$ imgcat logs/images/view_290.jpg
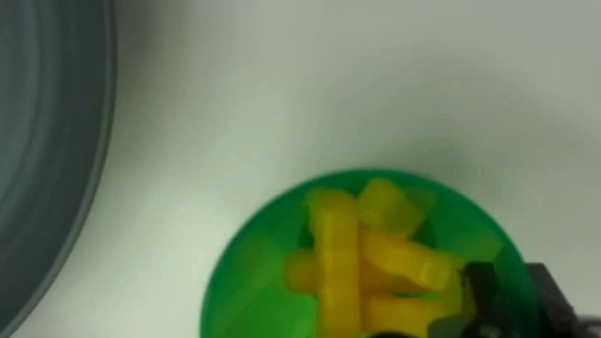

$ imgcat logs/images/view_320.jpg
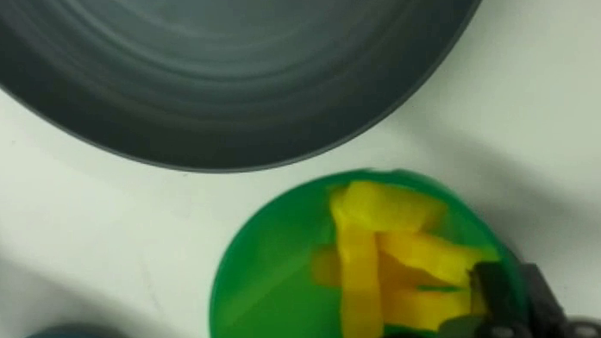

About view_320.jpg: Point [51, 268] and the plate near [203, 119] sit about 143 mm from each other.
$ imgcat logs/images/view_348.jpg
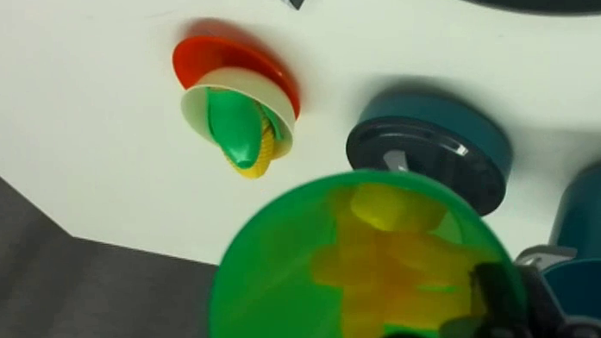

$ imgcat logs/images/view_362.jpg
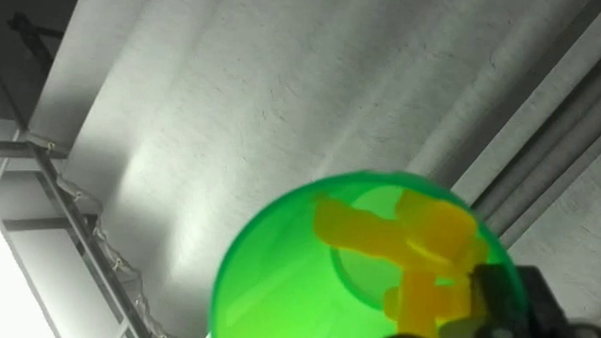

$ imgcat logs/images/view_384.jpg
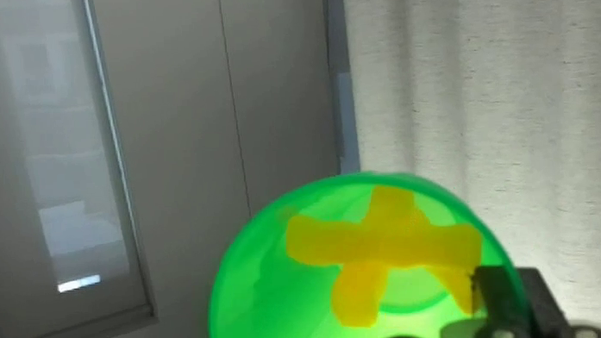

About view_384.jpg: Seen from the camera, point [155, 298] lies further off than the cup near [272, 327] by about 2599 mm.
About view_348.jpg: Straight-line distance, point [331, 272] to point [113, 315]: 1285 mm.
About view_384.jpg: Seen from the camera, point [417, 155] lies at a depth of 1661 mm.
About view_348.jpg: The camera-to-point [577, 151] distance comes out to 384 mm.
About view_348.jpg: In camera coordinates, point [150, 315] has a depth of 1343 mm.
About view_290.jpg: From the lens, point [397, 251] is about 162 mm away.
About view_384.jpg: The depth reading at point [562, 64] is 1228 mm.
